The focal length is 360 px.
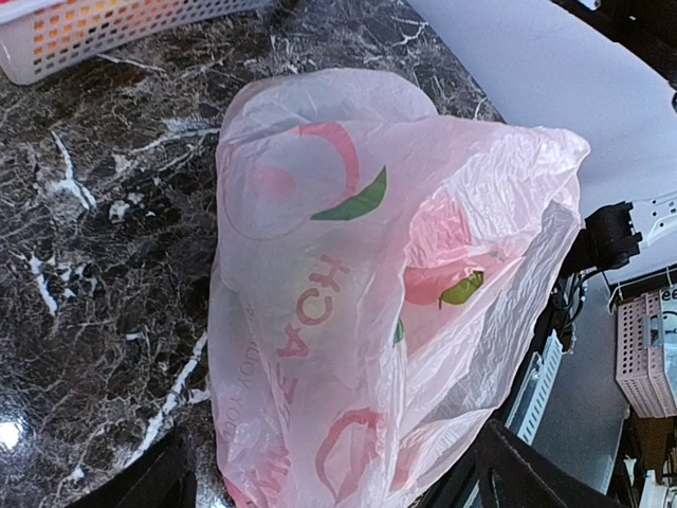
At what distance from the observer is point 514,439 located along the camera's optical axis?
7.5cm

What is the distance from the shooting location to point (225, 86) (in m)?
0.28

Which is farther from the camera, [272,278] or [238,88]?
[238,88]

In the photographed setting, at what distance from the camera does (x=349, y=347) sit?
14.1cm

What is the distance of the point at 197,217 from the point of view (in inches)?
9.40

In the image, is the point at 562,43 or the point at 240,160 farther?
the point at 562,43

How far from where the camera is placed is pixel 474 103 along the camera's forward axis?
0.53 m

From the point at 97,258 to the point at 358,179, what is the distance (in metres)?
0.16

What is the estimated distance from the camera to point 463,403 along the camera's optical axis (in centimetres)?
27.8

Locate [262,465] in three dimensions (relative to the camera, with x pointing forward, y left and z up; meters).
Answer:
(0.164, 0.034, -0.108)

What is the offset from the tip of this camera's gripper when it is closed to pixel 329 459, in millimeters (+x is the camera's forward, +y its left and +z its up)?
(45, 2, -33)

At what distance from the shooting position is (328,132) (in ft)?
0.61

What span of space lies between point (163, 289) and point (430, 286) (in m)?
0.16

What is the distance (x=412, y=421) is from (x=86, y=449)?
187 mm

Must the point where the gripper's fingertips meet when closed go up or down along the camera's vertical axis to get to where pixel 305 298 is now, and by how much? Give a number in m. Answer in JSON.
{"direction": "up", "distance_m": 0.036}

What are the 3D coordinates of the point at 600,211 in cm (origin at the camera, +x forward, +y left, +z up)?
(41.5, -38.6, 6.3)

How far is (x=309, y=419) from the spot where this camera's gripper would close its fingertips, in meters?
0.06

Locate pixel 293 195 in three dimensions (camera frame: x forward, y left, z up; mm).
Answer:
(174, 17, 29)

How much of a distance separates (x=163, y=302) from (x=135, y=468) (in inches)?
6.21

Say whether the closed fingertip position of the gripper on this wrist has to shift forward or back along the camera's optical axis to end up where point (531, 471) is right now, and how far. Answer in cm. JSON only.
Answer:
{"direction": "back", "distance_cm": 3.1}

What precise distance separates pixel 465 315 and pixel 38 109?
31.5 centimetres

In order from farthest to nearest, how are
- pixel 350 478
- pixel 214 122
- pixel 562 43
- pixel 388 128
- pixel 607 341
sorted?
pixel 607 341 → pixel 562 43 → pixel 214 122 → pixel 388 128 → pixel 350 478

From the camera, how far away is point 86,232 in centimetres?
19.4

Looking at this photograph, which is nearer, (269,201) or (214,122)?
(269,201)

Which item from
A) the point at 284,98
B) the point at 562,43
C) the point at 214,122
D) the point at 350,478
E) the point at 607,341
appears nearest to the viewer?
the point at 350,478

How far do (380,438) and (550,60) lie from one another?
69.1 cm

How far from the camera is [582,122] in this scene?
1.775ft
